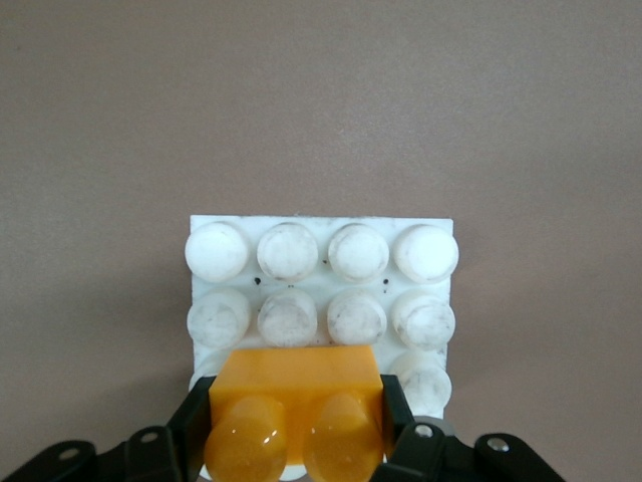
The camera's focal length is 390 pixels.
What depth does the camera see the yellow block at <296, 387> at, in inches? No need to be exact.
About 5 in.
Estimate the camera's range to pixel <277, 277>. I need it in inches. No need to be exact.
About 7 in.
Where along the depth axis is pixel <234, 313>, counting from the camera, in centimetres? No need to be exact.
About 17 cm.
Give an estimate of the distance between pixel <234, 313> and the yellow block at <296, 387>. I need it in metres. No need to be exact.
About 0.05 m.
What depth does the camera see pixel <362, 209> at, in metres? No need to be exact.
About 0.19 m.
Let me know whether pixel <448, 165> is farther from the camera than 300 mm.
No.
